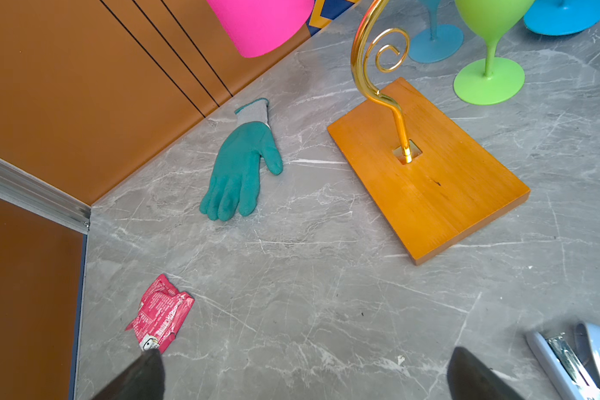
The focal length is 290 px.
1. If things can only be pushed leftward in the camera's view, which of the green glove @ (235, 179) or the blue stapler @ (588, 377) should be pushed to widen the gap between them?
The green glove
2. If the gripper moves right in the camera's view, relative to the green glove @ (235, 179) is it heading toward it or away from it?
Away from it
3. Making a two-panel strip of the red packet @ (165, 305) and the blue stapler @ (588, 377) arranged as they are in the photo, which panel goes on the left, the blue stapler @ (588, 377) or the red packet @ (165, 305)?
The red packet
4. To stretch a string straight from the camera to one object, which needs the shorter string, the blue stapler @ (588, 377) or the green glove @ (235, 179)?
The blue stapler
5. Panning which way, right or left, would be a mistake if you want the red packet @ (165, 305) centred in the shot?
Right
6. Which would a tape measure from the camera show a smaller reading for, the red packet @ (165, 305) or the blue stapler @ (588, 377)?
The blue stapler
